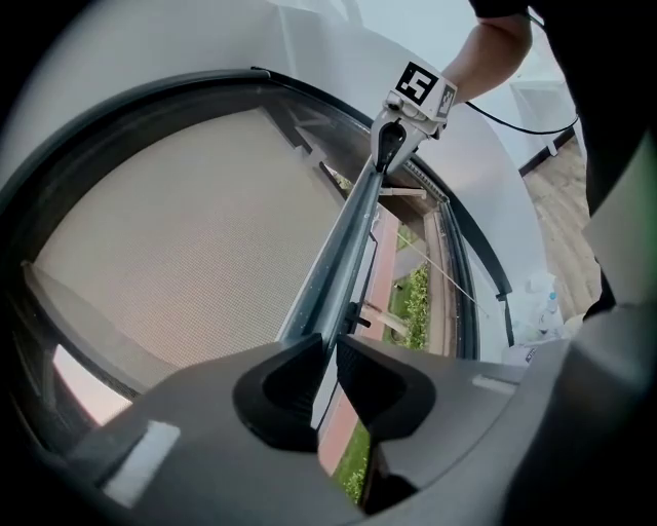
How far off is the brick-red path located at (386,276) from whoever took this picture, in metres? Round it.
5.32 metres

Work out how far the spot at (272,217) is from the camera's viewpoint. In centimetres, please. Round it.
40 centimetres

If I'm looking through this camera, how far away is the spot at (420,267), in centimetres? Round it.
475 centimetres

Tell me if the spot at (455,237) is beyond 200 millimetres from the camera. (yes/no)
yes

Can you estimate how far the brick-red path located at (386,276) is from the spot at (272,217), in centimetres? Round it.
544 centimetres

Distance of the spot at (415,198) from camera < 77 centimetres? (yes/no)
yes

